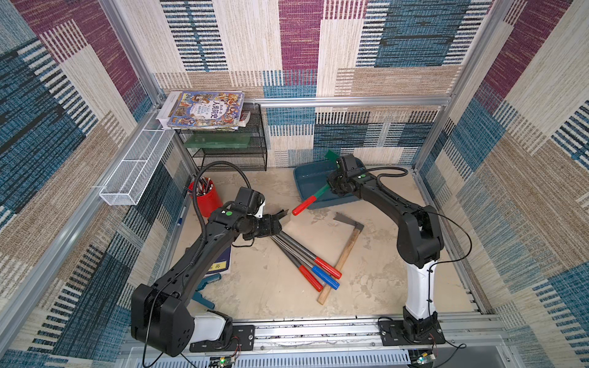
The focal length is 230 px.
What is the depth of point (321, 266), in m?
0.85
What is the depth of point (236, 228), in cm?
56.3
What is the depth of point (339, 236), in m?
0.97
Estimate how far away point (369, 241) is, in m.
0.97
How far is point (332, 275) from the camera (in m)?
0.84
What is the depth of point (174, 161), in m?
1.09
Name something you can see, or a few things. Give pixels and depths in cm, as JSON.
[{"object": "chrome hoe blue grip", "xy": [325, 277], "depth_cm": 82.1}, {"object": "teal plastic clamp tool", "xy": [198, 297], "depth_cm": 81.9}, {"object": "green tray on shelf", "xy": [195, 140], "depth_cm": 101.0}, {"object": "wooden handle dark hoe", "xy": [358, 227], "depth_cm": 98.2}]
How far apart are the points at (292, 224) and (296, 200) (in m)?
0.14
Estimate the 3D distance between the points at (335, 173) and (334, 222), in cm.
24.9
